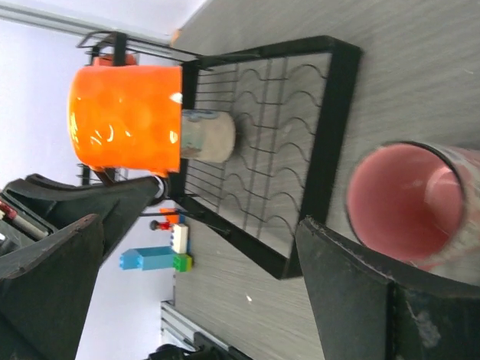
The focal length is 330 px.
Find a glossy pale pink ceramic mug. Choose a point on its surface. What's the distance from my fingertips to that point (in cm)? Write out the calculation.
Where the fingertips would meet: pixel (199, 224), depth ≈ 14.9 cm
Glossy pale pink ceramic mug: pixel (438, 204), depth ≈ 30.3 cm
Forward = object depth - fingertip depth = 30.3 - 14.9 = 15.4 cm
Right of the fingertips ≈ 21.8 cm
Down from the fingertips ≈ 0.1 cm
Distance = sqrt(forward^2 + right^2 + down^2) = sqrt(15.4^2 + 21.8^2 + 0.1^2) = 26.7 cm
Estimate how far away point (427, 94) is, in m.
0.323
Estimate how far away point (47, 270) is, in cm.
9.6
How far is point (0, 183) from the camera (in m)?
0.743
